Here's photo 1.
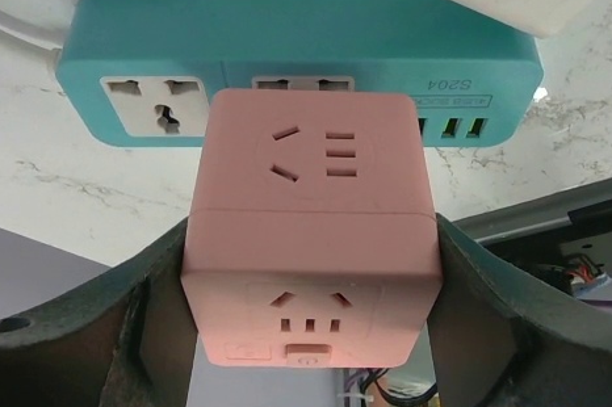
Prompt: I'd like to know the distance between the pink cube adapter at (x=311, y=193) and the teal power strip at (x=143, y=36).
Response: Around 8.3 centimeters

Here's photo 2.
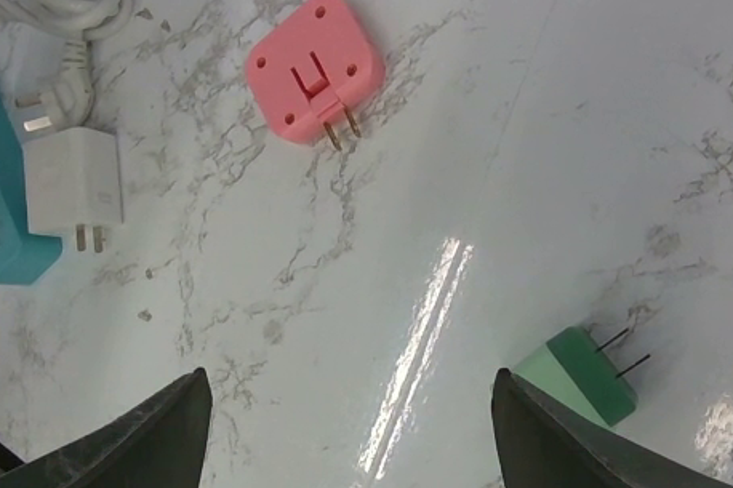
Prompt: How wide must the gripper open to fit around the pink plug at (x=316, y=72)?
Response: Around 6.6 centimeters

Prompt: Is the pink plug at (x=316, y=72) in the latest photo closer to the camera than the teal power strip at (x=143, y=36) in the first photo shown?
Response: No

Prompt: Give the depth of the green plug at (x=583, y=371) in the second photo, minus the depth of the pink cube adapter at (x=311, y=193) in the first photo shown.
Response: 12.3 centimeters

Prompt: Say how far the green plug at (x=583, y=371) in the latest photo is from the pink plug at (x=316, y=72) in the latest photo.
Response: Around 18.9 centimeters

